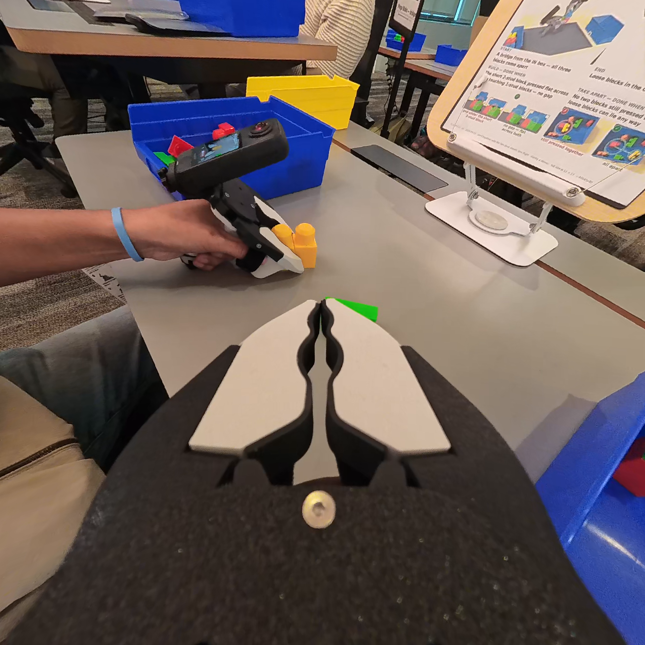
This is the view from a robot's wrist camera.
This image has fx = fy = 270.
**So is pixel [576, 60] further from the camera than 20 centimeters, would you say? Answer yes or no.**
yes

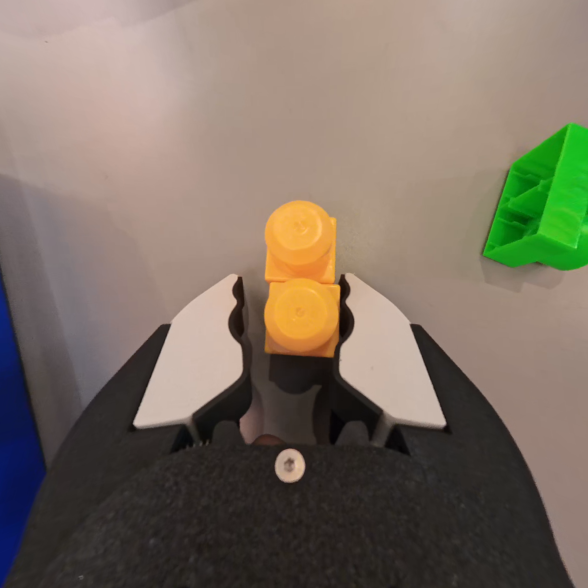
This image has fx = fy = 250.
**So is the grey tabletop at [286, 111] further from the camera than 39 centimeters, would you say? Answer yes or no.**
no

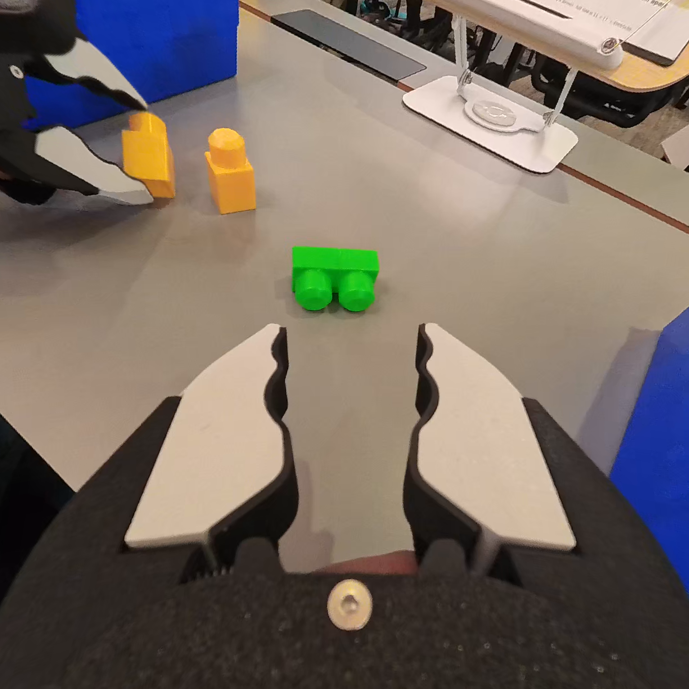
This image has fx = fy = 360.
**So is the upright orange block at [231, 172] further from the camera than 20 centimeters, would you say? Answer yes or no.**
yes

